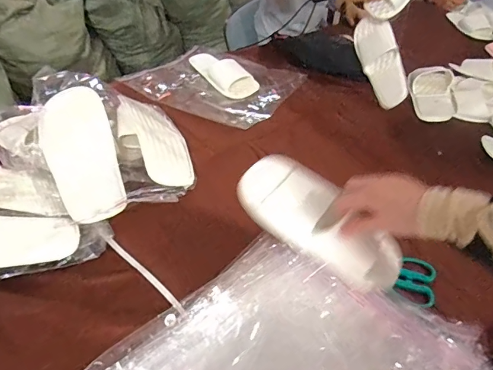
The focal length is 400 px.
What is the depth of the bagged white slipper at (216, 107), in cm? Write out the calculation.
Edge pixels: (117, 81), (305, 77)
Physical size parallel to the image plane ≈ 48.5 cm
Size in the image = √((305 − 117)² + (81 − 77)²) = 188 px
Depth = focal length × physical size / size in the image = 400 × 48.5 / 188 = 103.2 cm
